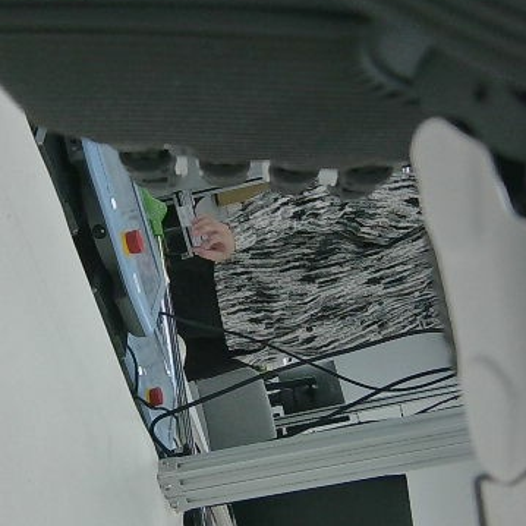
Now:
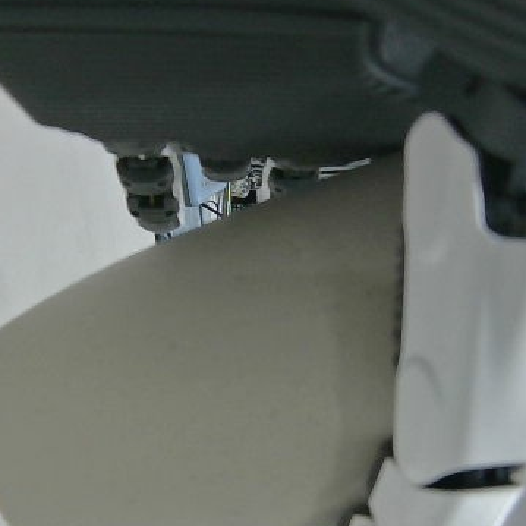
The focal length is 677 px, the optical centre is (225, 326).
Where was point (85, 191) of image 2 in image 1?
[82, 406]
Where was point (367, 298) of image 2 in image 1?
out of view
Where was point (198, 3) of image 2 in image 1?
on the gripper
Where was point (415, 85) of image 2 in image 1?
on the gripper
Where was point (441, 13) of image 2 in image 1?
on the gripper
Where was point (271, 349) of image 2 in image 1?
out of view
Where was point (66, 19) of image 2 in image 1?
on the gripper
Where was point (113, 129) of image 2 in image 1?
on the gripper
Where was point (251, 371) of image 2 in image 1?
out of view
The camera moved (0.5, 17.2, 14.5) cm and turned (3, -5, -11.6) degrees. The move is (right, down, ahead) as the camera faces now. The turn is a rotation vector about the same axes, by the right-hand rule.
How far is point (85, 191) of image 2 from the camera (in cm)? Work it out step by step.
In image 1: (82, 406)
Lens distortion: small
With the camera's turn undone = (82, 406) rotated by (-3, 5, 11.6) degrees = (125, 416)
Shift in y = 416 − 191 = 225 px
Pixels from centre = 416 − 326 = 90 px
Depth = (focal length × move down − pixels from centre × move ahead) / shift = (677 × 17.2 − 90 × 14.5) / 225 = (11644.4 − 1305) / 225 = 10339.4 / 225 = 46.0 cm
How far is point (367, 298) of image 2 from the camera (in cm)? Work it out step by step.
In image 1: out of view, so can't triangulate
Depth by eye ≈ 10.5 cm
